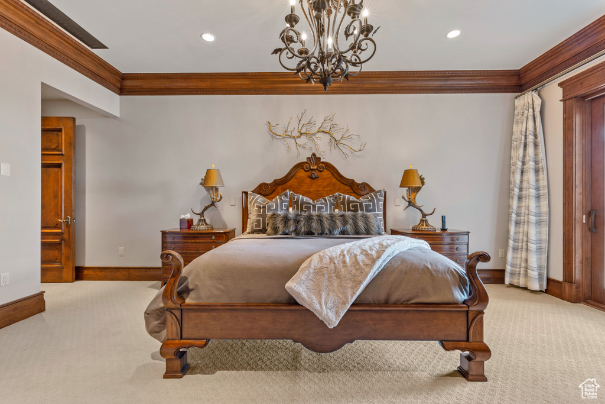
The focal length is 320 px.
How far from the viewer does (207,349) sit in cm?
226

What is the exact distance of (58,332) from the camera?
2551 mm

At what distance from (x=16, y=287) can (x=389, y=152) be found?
13.9 ft

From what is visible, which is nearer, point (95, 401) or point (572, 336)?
point (95, 401)

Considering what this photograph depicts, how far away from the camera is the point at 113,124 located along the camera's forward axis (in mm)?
4359

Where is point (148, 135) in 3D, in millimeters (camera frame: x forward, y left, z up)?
(4355, 2114, 909)

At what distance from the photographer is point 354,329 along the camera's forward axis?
1.83 meters

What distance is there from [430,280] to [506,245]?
3.07 meters

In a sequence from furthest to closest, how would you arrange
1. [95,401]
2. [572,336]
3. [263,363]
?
[572,336] → [263,363] → [95,401]

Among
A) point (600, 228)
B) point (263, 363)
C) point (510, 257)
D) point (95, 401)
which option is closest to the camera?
point (95, 401)

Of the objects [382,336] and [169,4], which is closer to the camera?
[382,336]

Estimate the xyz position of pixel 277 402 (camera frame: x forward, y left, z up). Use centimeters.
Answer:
(164, 13, -104)

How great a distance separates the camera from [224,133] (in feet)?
14.2

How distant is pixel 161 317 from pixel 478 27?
3.72 meters

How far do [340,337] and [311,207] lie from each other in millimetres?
2067

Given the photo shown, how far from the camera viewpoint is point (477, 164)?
13.9ft

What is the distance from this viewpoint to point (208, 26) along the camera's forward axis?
3082 mm

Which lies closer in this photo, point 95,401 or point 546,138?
point 95,401

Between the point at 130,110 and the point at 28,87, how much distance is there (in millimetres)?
1462

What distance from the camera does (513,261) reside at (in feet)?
12.9

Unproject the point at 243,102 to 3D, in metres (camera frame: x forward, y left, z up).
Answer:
(4.32, 0.80, 1.35)

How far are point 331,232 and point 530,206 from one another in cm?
248

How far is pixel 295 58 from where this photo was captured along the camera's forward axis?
371 cm
